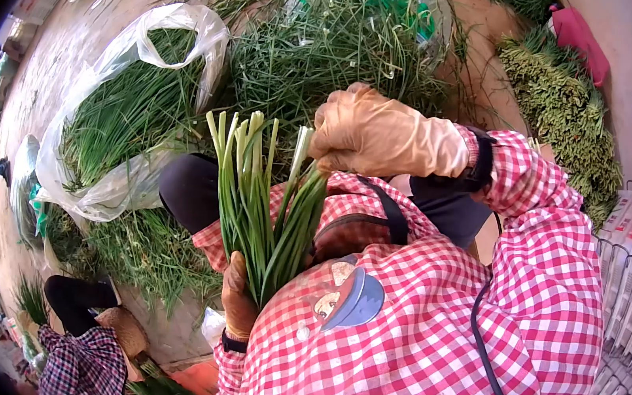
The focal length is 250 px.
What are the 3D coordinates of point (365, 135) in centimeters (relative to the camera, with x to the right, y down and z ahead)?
(4.1, -5.2, 19.6)

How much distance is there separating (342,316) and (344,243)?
0.14 metres

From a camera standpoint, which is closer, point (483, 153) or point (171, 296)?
point (483, 153)

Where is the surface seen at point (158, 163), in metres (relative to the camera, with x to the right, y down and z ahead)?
(-0.379, -0.082, 0.494)

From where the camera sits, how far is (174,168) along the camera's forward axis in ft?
1.02

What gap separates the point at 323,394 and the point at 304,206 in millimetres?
192

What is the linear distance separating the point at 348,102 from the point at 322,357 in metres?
0.22

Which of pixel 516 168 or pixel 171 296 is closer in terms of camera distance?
pixel 516 168

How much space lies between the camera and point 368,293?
0.651 feet

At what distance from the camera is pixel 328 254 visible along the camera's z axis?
0.32 metres

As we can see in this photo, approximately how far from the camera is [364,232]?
0.32 meters

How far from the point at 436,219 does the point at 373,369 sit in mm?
349

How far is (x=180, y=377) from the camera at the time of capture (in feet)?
2.77

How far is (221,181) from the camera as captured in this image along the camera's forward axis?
242 millimetres

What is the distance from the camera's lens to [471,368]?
107 mm

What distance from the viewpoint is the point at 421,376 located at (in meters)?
0.12

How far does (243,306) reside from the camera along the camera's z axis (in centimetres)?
26.9

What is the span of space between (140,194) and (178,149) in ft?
0.67

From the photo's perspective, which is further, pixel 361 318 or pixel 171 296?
pixel 171 296

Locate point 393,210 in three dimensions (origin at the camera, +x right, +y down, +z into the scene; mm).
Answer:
(110, 19, 337)

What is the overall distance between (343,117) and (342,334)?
180 millimetres
